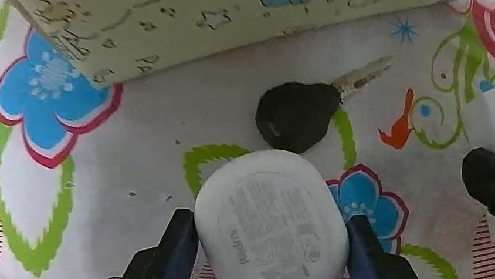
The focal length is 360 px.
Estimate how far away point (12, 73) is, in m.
0.170
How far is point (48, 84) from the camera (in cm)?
16.7
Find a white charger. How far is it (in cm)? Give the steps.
Pixel: (269, 221)
Endpoints: (209, 261), (335, 201)
Size in pixels = √((335 − 209)² + (261 − 201)²) = 140 px
Actual size ≈ 4.3 cm
Depth = focal length × actual size ÷ size in pixels = 360 × 4.3 ÷ 140 = 11.1 cm
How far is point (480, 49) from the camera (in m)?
0.173
